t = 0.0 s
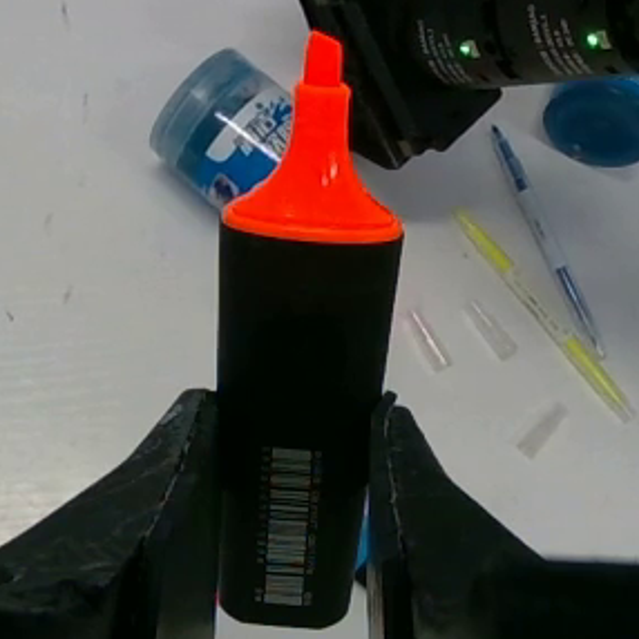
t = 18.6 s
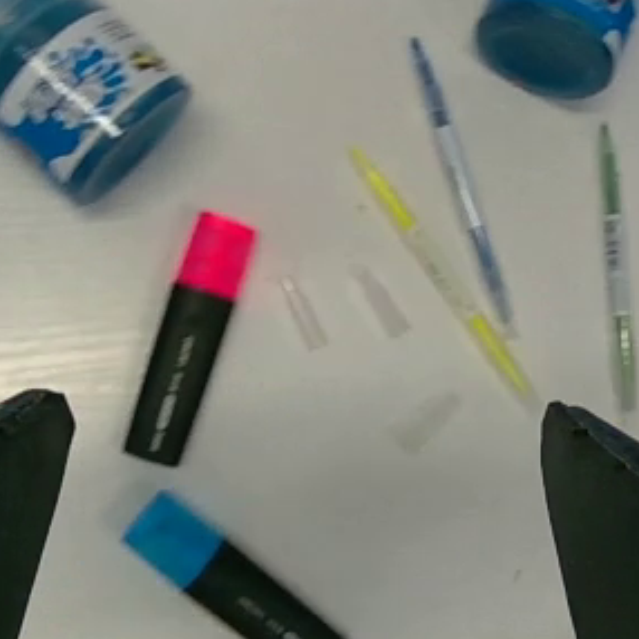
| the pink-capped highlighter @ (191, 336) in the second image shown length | 10 cm |
